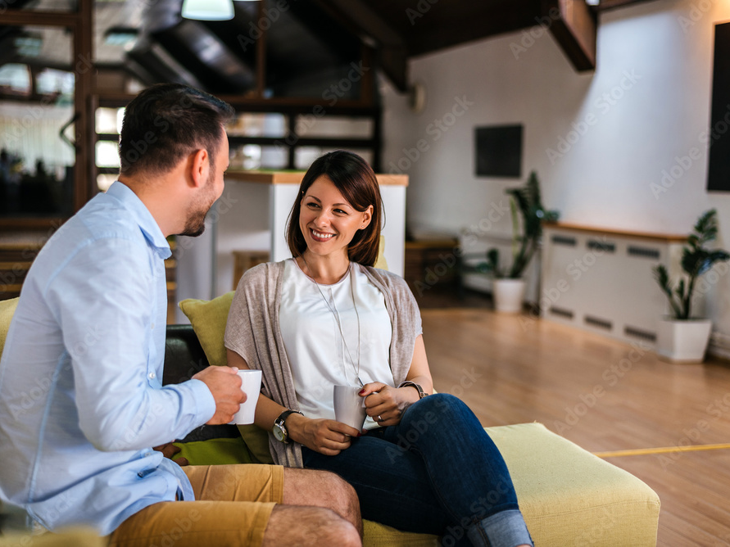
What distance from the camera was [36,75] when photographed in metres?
8.21

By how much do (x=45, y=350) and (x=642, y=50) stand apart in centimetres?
521

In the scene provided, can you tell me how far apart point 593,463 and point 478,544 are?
23.3 inches

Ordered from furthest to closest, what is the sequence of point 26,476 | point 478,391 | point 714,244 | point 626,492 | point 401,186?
1. point 714,244
2. point 478,391
3. point 401,186
4. point 626,492
5. point 26,476

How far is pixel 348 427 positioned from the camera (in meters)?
1.65

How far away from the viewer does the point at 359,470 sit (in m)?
1.67

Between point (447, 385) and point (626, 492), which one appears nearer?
point (626, 492)

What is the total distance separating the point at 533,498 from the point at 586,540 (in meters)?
0.17

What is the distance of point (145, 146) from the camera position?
126cm

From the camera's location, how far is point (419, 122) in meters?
9.04

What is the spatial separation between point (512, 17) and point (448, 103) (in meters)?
1.57

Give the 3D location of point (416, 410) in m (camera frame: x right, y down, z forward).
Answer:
(0.11, 0.30, 1.68)

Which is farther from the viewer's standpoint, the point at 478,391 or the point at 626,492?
the point at 478,391

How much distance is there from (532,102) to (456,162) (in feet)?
4.99

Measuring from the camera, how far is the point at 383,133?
961 centimetres

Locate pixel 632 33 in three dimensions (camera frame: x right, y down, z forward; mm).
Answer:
(1940, -1735, 5514)

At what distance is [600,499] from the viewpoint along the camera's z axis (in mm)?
1779

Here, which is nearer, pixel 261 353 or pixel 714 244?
pixel 261 353

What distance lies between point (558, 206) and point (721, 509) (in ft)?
13.7

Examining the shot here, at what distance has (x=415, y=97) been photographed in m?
8.89

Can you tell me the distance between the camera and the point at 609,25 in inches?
227

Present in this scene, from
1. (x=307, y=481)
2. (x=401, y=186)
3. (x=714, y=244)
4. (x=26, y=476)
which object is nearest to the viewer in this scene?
(x=26, y=476)

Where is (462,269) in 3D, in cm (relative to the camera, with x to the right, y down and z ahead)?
(92, -3, 716)
